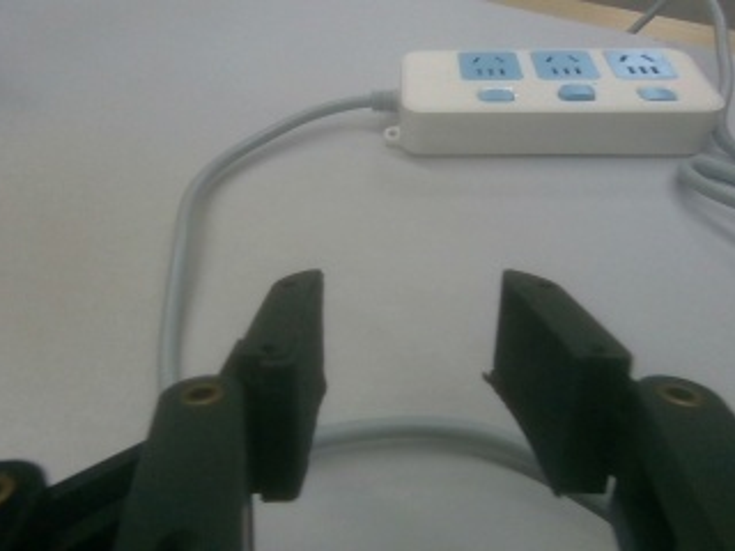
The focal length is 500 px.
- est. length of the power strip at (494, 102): 6.4 in.
